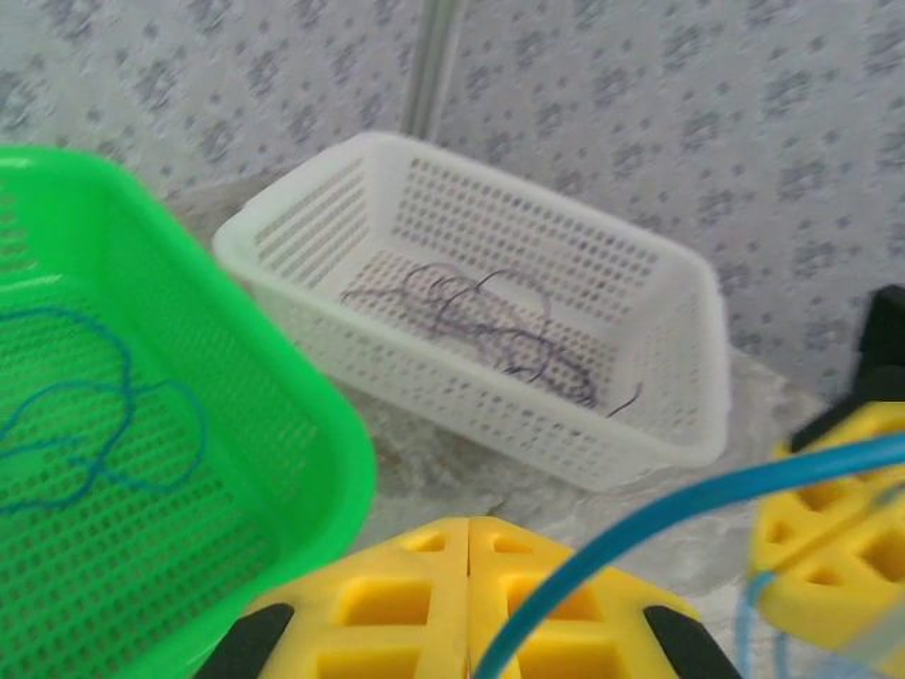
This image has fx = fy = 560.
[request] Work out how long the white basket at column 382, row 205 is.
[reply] about 35.0 cm
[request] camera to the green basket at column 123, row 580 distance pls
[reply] about 28.8 cm
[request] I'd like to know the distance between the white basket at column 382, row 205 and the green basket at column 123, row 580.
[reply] about 37.9 cm
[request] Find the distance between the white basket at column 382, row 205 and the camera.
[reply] about 54.6 cm
